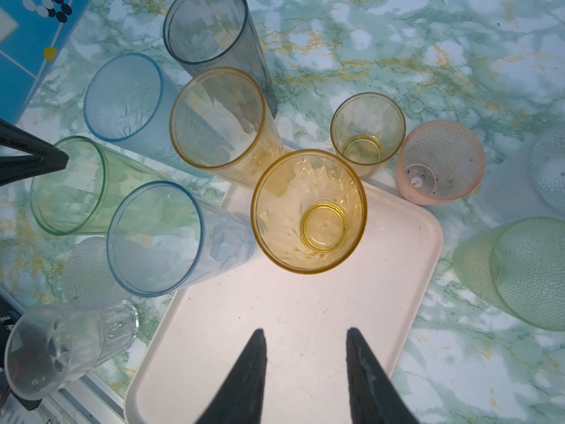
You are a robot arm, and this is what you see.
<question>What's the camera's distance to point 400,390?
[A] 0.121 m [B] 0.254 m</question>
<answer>B</answer>
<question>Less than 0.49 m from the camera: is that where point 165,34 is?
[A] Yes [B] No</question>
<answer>A</answer>
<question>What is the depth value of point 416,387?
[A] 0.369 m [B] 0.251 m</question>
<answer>B</answer>
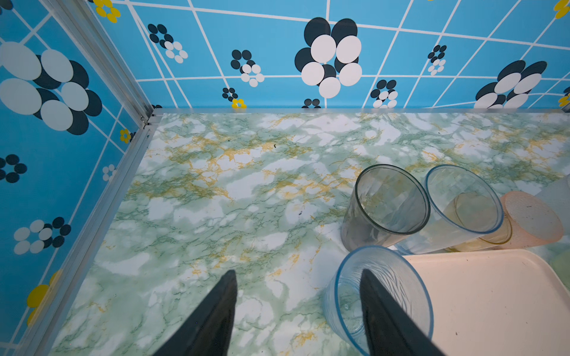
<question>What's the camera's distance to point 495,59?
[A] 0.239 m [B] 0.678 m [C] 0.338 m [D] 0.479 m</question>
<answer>D</answer>
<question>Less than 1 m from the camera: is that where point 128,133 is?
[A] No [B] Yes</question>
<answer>B</answer>
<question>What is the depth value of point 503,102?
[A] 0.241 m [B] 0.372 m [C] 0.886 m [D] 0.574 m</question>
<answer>D</answer>
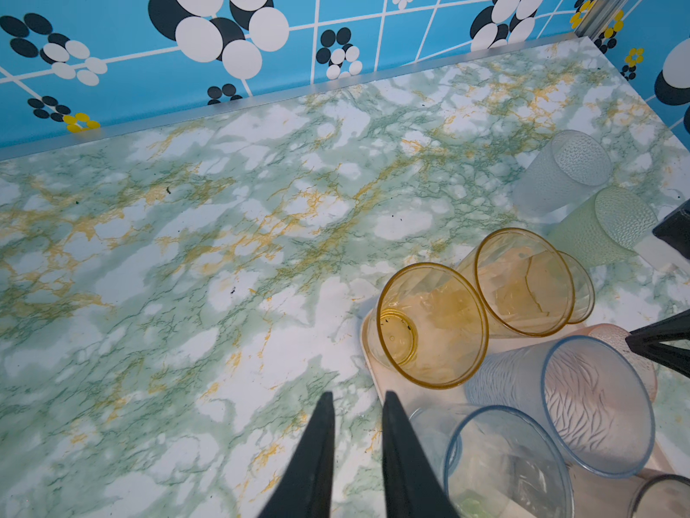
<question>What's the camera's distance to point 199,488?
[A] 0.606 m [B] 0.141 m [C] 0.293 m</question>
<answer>C</answer>
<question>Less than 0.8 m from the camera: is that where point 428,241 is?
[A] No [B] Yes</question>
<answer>B</answer>
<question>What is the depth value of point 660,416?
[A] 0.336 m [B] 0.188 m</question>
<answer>A</answer>
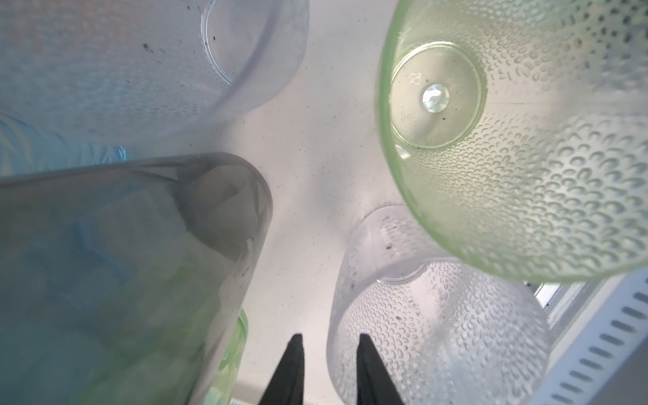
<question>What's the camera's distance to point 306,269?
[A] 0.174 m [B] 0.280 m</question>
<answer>A</answer>
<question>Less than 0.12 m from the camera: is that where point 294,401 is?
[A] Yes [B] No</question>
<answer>A</answer>
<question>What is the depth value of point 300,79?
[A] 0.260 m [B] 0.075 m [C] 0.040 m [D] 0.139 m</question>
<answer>D</answer>
